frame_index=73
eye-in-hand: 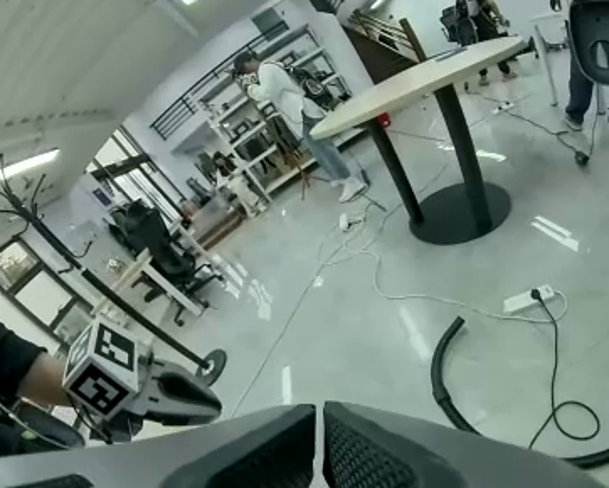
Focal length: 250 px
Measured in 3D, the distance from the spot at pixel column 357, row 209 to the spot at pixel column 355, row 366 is 1.43 m.
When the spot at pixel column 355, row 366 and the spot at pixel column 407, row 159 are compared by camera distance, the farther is the spot at pixel column 407, row 159.
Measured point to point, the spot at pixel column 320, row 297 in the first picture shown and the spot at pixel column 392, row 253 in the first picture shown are 0.51 m apart.
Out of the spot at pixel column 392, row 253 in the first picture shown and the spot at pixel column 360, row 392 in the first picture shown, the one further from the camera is the spot at pixel column 392, row 253 in the first picture shown.
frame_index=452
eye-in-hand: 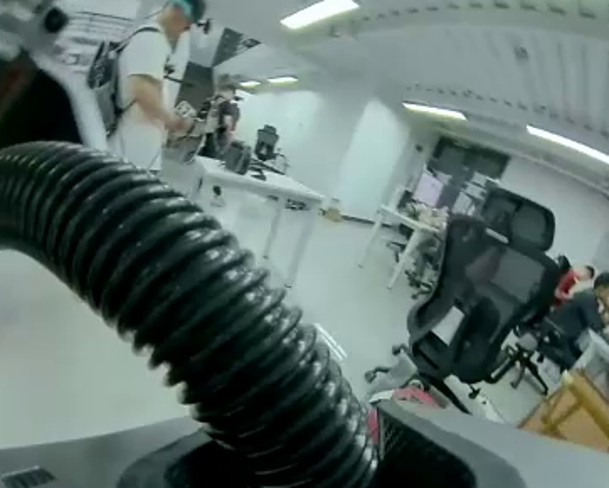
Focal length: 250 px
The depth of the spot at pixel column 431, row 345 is 1.03 m.
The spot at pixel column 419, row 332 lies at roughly 1.09 m from the camera.
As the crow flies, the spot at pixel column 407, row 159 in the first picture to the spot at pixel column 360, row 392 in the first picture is 2.22 m.
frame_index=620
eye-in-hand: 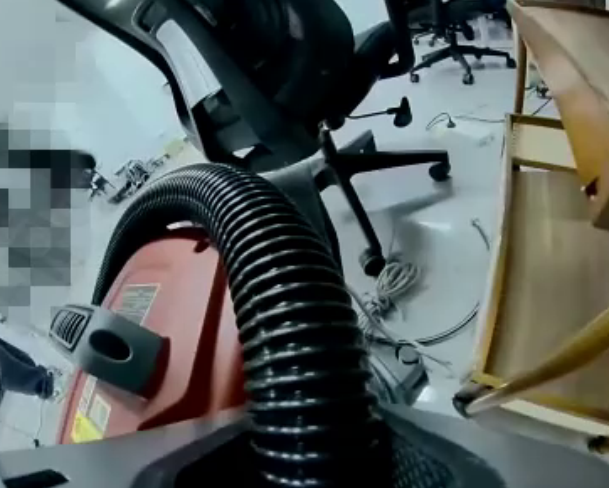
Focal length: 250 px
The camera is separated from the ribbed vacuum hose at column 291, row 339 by 0.07 m.
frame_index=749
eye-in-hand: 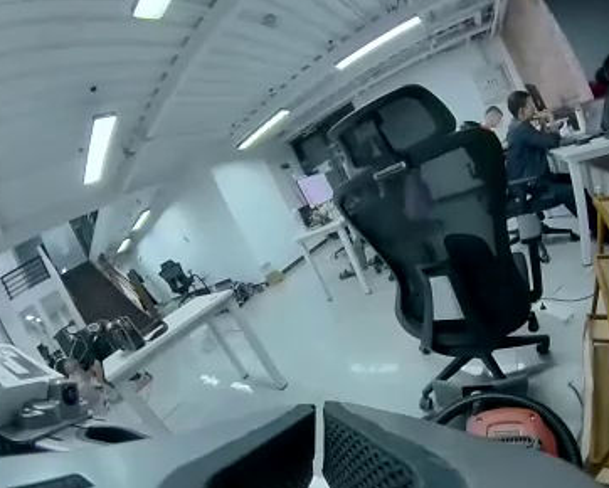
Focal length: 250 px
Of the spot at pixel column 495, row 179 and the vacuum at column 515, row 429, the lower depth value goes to the vacuum at column 515, row 429.
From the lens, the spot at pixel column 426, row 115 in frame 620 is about 1.08 m away.
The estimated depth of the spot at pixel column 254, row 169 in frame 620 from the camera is 0.57 m.
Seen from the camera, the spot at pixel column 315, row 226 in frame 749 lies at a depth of 2.61 m.
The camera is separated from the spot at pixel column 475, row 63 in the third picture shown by 1.40 m.
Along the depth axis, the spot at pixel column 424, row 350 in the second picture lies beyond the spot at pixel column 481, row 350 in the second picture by 0.16 m.
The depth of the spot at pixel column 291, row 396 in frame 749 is 1.47 m.
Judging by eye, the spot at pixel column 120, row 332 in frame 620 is 0.11 m from the camera.
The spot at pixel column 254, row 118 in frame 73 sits 3.96 m from the camera.
